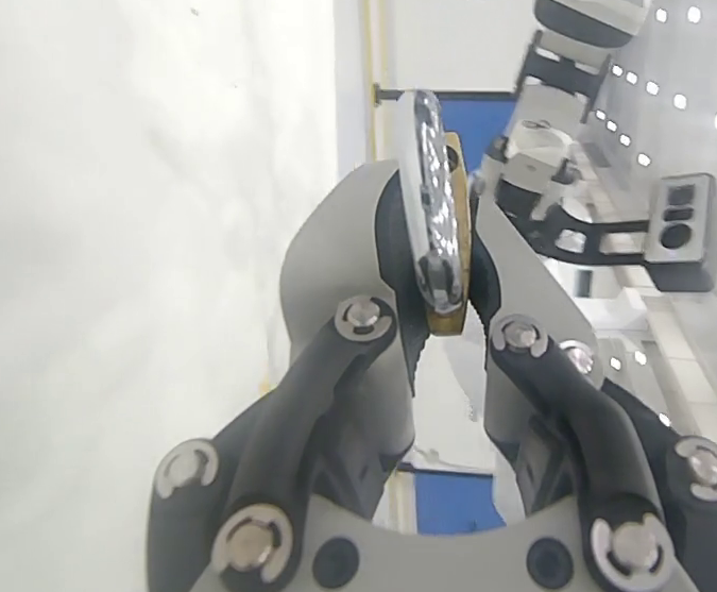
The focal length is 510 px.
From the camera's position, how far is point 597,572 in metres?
0.059

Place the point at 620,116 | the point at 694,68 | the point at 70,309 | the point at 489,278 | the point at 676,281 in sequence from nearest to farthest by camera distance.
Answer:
the point at 489,278, the point at 70,309, the point at 676,281, the point at 694,68, the point at 620,116

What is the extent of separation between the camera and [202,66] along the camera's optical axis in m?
0.283

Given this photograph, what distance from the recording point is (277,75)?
37.4 centimetres

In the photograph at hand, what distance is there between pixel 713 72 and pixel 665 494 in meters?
6.393

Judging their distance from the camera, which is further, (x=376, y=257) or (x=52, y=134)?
(x=52, y=134)

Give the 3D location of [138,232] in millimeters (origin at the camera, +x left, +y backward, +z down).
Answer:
(104, -259, -31)

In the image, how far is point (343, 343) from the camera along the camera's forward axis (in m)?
0.089

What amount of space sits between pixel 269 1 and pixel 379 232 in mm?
310

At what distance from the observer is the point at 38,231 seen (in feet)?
0.670

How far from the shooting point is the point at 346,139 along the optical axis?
9.029 feet

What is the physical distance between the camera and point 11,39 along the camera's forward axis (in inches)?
6.92

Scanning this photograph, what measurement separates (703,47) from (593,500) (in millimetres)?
6587

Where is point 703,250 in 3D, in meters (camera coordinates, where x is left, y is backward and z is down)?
(-0.184, -0.244, -0.022)

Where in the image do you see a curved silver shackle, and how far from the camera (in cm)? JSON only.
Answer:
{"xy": [450, 265], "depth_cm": 10.1}

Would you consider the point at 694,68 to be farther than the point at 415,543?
Yes

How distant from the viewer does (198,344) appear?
0.327 m

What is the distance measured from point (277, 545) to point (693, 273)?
26.2 centimetres
